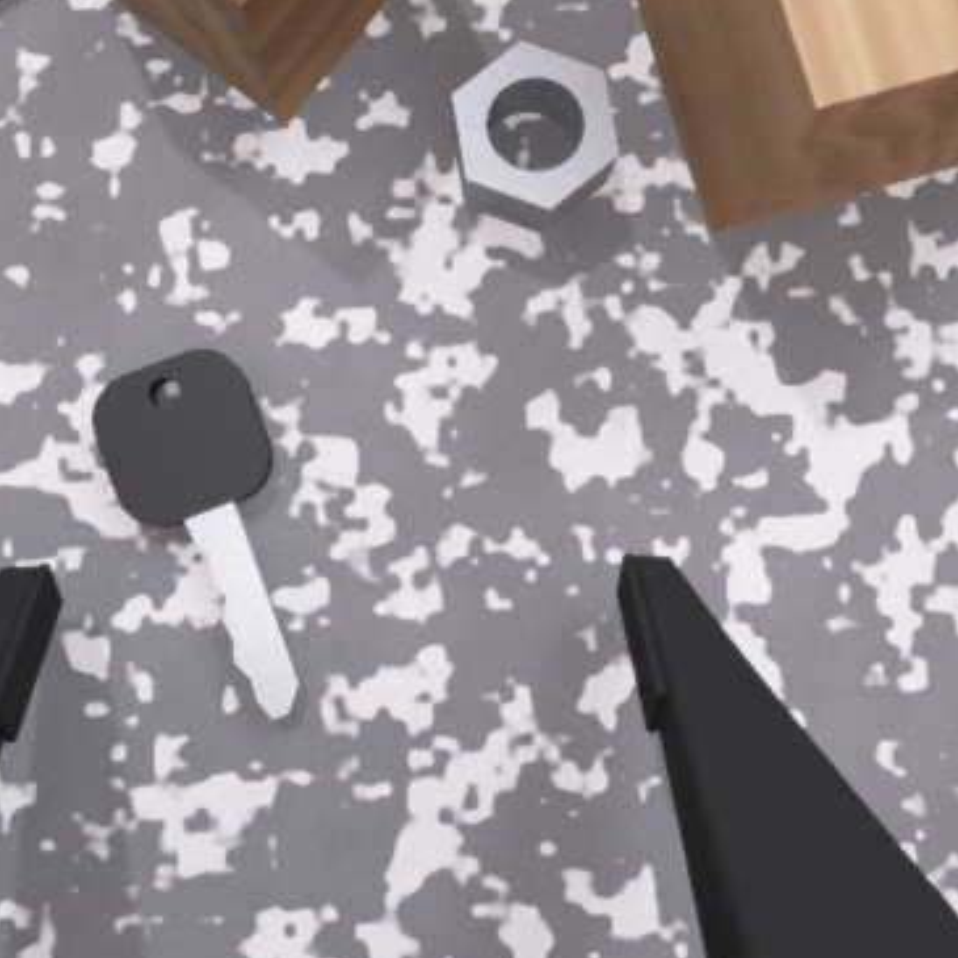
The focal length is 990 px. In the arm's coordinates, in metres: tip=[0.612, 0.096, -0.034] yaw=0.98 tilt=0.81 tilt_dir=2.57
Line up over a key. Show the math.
Key: at (203, 492)
Where the gripper would land if lowered straight down: (343, 575)
Offset right in the picture ≈ -0.017 m
Offset up in the picture ≈ 0.011 m
Picture right, in the arm's axes = (cos(yaw), sin(yaw)) = (cos(0.98), sin(0.98)) = (0.557, 0.830)
Picture up, in the arm's axes = (-sin(yaw), cos(yaw)) = (-0.830, 0.557)
Move = offset right × picture right + offset up × picture up = -0.017 × (0.557, 0.830) + 0.011 × (-0.830, 0.557) = (-0.019, -0.008) m
New position = tip + move = (0.612, 0.096) + (-0.019, -0.008) = (0.593, 0.088) m
Distance to move = √((-0.019)² + (-0.008)²) = 0.021 m
Already lined up (within 0.02 m)? 0.021 ≥ 0.02, so no
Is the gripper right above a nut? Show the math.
Nut: at (549, 98)
Where the gripper would land if lowered straight down: (343, 575)
Offset right in the picture ≈ 0.028 m
Offset up in the picture ≈ 0.061 m
Picture right, in the arm's axes = (cos(yaw), sin(yaw)) = (cos(0.98), sin(0.98)) = (0.557, 0.830)
Picture up, in the arm's axes = (-sin(yaw), cos(yaw)) = (-0.830, 0.557)
Move = offset right × picture right + offset up × picture up = 0.028 × (0.557, 0.830) + 0.061 × (-0.830, 0.557) = (-0.035, 0.057) m
New position = tip + move = (0.612, 0.096) + (-0.035, 0.057) = (0.577, 0.153) m
Distance to move = √((-0.035)² + 0.057²) = 0.067 m
Lined up (within 0.02 m)? 0.067 ≥ 0.02, so no
